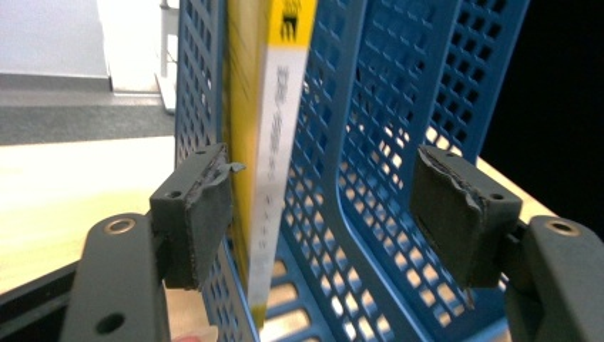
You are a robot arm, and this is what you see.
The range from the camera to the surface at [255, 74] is 4.2 inches.
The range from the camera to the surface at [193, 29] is 7.7 inches.
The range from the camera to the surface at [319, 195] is 9.6 inches.
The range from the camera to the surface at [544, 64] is 40.0 inches.
